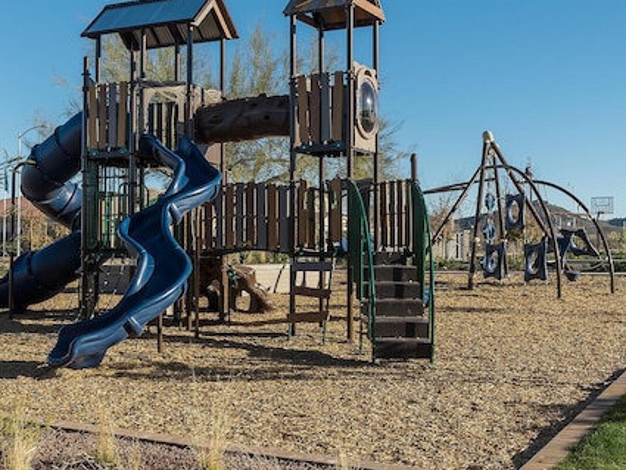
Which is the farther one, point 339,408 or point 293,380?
point 293,380

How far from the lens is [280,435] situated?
6.20 metres

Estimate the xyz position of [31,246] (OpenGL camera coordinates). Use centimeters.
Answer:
(-1057, -44, -3097)

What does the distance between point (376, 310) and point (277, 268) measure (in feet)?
41.4

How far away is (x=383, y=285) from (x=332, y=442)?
4.10 metres

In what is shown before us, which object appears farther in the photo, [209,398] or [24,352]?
[24,352]

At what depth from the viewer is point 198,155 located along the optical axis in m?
12.7

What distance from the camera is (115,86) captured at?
535 inches

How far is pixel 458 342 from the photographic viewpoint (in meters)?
11.3

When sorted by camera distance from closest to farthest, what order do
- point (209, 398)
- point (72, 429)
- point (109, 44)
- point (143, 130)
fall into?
point (72, 429), point (209, 398), point (143, 130), point (109, 44)

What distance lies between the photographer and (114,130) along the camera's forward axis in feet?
44.5

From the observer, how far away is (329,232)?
12.2 m

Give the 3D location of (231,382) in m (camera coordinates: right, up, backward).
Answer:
(-0.84, -1.53, -8.57)

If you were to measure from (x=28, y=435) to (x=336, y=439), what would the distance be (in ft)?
7.03

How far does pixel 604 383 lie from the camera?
8.00 meters

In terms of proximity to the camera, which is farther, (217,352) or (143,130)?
(143,130)

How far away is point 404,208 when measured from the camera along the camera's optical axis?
37.7ft

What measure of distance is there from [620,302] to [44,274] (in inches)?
464

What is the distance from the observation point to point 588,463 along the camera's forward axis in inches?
197

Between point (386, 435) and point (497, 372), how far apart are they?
3096 millimetres

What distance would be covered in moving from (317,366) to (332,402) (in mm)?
2234

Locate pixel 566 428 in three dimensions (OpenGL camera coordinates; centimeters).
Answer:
(186, -141, -599)

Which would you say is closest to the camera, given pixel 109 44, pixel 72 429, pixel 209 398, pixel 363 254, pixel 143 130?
pixel 72 429
